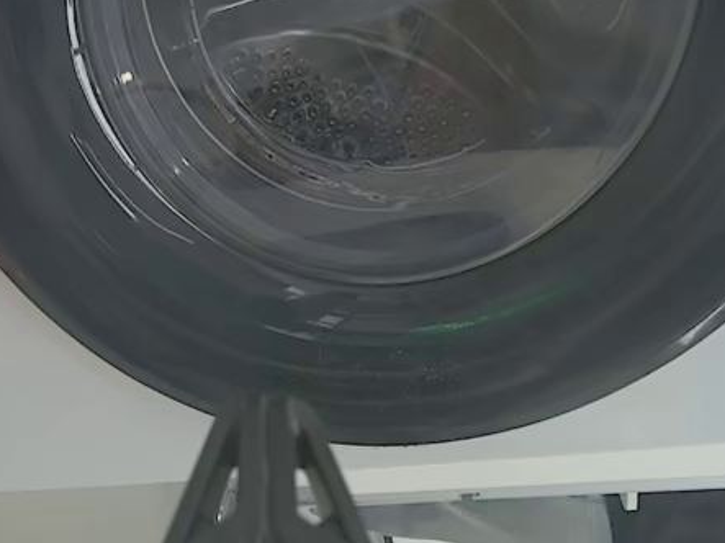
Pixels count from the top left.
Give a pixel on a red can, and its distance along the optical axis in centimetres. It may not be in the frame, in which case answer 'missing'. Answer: missing
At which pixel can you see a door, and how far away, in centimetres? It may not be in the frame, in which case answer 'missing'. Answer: (400, 35), 43.5 cm
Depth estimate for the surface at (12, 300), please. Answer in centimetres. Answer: About 46.9 cm.
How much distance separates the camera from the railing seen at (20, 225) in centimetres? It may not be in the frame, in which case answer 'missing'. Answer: missing
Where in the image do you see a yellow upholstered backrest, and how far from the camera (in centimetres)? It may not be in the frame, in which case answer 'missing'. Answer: missing
